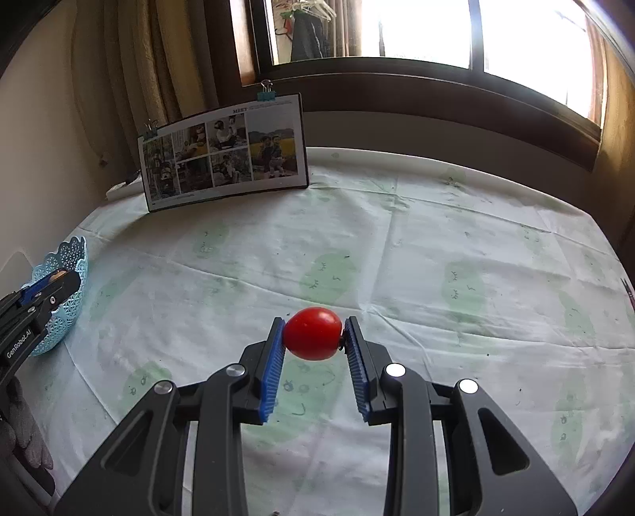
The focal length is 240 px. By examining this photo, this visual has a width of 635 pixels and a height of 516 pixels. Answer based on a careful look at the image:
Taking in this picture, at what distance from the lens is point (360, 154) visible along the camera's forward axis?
1.237 feet

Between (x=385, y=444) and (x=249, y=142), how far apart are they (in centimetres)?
37.8

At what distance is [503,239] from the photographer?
228 mm

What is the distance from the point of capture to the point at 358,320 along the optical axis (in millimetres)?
179

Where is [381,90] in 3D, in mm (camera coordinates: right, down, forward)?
(178, -459, 520)

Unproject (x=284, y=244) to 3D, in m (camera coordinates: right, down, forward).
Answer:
(-0.032, -0.018, 0.253)

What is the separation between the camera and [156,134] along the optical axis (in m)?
0.306

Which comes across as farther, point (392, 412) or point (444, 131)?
point (444, 131)

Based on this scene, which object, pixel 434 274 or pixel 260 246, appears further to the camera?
pixel 260 246

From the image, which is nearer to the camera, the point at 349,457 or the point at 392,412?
the point at 392,412

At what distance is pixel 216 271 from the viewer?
0.233 m

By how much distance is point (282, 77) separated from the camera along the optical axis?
65.6 centimetres

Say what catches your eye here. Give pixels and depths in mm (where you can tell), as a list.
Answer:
- basket [74,254]
- pale green patterned tablecloth [397,246]: 234 mm
- red cherry tomato [312,332]: 107 mm

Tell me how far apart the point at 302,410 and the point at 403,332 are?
90mm

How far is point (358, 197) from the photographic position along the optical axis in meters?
0.311

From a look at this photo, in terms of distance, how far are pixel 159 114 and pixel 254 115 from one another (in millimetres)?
577

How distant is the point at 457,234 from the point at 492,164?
494 millimetres

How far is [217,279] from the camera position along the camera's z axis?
0.224 metres
